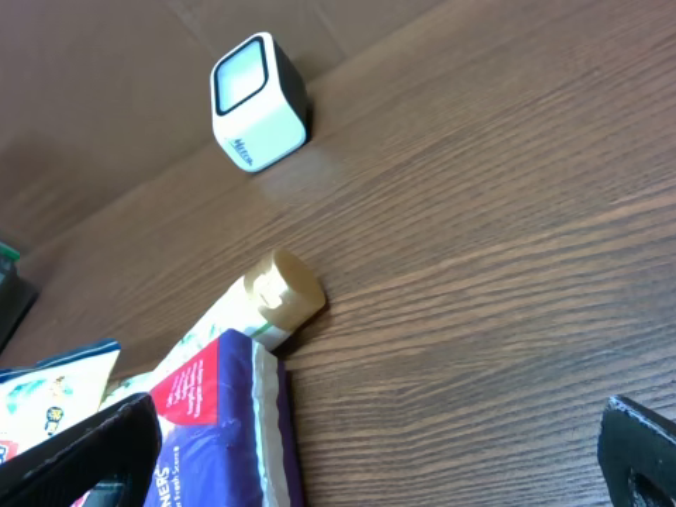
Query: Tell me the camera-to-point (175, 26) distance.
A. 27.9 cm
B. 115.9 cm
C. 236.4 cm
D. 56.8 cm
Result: D.
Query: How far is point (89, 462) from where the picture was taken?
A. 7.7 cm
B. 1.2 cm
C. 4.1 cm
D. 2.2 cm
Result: A.
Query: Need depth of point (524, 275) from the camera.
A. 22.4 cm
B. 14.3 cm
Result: A.
